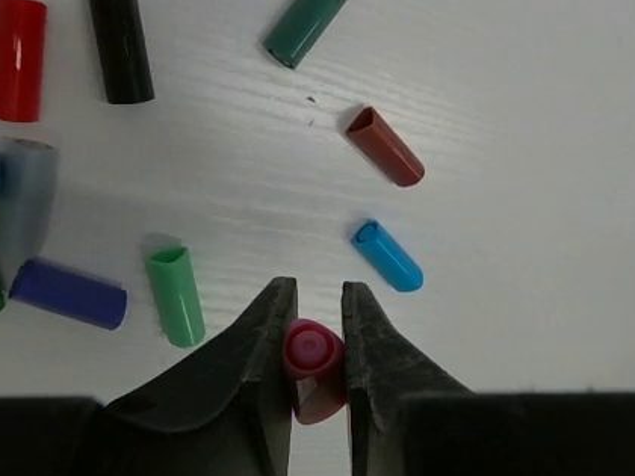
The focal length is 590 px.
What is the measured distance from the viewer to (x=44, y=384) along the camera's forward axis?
182 mm

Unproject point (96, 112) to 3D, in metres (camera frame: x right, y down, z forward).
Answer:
(-0.061, -0.035, 0.165)

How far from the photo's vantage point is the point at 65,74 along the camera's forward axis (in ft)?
0.522

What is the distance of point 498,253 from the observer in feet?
0.806

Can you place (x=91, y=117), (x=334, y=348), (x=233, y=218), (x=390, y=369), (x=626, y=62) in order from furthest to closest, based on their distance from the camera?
(x=626, y=62)
(x=233, y=218)
(x=91, y=117)
(x=334, y=348)
(x=390, y=369)

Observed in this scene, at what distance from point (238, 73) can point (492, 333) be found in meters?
0.157

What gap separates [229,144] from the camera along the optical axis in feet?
0.603

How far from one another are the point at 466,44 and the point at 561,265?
0.115 m

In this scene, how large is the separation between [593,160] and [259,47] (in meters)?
0.160

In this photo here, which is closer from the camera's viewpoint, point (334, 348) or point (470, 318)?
point (334, 348)

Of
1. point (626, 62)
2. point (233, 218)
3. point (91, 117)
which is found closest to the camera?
point (91, 117)

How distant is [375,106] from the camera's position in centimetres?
20.1

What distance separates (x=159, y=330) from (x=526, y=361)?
0.563 ft

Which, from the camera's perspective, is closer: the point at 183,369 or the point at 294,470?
the point at 183,369

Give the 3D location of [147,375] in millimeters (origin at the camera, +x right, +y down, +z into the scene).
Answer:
(-55, 45, 195)

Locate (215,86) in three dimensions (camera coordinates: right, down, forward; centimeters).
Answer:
(-3.0, -4.5, 17.7)

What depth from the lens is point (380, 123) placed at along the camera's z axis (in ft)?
0.643

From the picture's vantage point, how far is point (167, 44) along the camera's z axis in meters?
0.167

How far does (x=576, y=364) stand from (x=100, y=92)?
250mm

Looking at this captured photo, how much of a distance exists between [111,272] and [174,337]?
0.095ft

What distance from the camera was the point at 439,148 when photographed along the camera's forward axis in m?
0.217

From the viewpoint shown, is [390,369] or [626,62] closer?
[390,369]

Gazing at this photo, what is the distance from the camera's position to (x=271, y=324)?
11.2 centimetres
